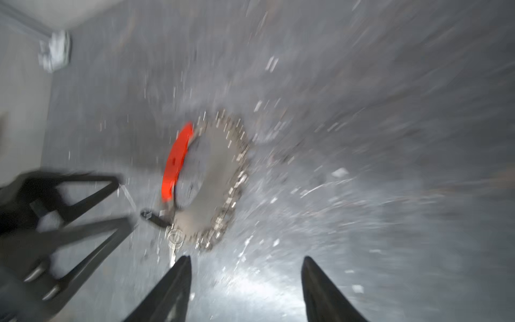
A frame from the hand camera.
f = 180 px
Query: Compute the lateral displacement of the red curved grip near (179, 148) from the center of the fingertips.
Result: Left by 10.6 centimeters
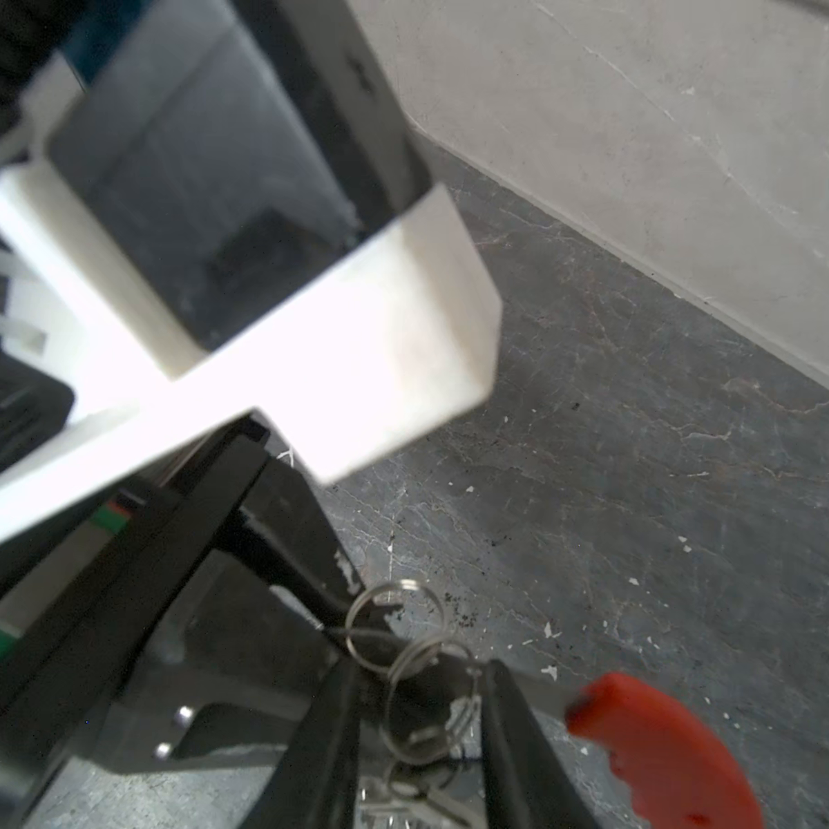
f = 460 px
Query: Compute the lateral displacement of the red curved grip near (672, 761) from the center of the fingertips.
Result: Right by 5.5 centimeters
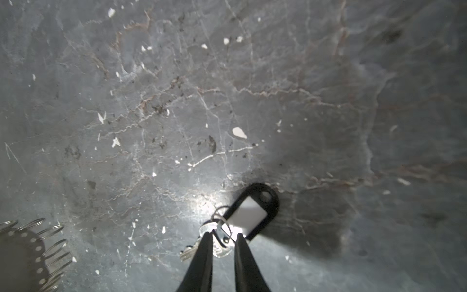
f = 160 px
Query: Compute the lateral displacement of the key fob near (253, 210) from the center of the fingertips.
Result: Right by 1.7 centimeters
